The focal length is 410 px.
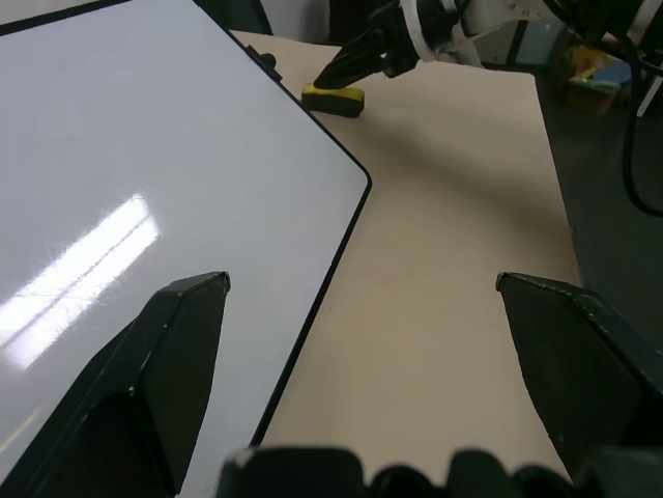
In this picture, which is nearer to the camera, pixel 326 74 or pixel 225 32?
pixel 225 32

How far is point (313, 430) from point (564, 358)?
5.36 inches

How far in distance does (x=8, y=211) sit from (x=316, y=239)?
15.8 centimetres

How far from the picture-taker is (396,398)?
0.651ft

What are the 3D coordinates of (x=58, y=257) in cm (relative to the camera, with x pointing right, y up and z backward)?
(-11.0, -0.2, -16.3)

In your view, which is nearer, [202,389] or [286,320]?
[202,389]

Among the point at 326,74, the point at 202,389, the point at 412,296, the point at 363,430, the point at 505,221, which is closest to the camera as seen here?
the point at 202,389

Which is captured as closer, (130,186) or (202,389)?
(202,389)

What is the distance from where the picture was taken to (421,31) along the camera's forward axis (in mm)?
336

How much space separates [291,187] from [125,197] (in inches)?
4.28

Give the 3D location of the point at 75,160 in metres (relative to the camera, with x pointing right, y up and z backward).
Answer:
(-0.119, 0.043, -0.186)

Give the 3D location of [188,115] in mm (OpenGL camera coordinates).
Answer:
(-86, 83, -243)

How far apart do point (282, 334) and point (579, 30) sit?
0.985 feet

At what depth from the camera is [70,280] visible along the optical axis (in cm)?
16.2

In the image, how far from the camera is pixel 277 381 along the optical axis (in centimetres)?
19.8

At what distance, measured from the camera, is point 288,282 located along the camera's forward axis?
9.11 inches

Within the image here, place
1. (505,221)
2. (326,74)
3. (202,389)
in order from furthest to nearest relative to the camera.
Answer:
1. (326,74)
2. (505,221)
3. (202,389)

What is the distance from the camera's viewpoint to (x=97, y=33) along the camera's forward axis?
0.228 meters

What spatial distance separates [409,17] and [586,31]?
0.435 feet

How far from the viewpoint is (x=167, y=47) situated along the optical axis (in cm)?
25.9

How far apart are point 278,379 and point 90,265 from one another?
99 millimetres

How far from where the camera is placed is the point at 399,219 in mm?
310

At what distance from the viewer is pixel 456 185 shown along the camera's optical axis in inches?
13.83
